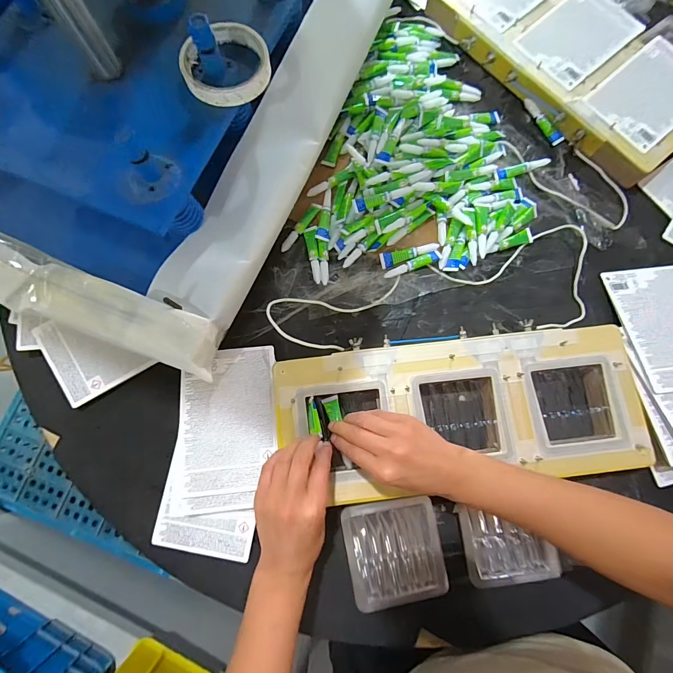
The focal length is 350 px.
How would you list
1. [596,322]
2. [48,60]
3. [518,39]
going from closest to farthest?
1. [48,60]
2. [596,322]
3. [518,39]

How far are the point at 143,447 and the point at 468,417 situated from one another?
39.6 cm

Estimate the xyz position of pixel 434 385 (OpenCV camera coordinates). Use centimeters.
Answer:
(11.8, 5.9, 42.5)

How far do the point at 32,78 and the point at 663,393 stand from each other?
791mm

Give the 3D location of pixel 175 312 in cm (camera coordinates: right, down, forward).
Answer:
(-17.0, -2.6, 37.2)

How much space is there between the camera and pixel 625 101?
0.499 metres

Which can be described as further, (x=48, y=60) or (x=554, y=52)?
(x=554, y=52)

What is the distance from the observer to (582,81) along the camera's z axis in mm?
504

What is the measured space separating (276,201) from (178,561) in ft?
1.448

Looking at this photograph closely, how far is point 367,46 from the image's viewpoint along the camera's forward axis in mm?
481

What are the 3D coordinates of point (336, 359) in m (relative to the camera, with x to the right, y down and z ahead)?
(0.000, 0.028, 0.423)

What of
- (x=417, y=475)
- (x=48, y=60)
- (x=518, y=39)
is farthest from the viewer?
(x=518, y=39)

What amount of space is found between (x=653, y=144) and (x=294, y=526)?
0.661m

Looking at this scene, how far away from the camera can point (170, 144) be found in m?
0.350

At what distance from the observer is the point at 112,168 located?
34.9 cm

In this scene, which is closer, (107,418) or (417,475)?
(417,475)

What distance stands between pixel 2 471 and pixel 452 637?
2.947 ft

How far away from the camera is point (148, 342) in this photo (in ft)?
1.273

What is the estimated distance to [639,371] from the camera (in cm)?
43.3

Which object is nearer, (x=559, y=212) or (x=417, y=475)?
(x=417, y=475)

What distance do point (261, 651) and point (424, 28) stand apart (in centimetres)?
82.3

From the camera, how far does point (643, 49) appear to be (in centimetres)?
50.5

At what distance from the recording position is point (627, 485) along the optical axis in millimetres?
429
